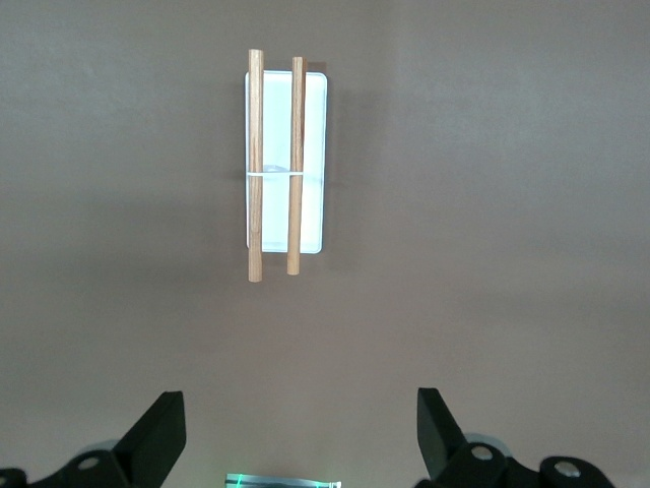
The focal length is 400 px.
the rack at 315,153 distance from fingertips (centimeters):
40.7
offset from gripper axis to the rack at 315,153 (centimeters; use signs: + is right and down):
-0.7, -15.7
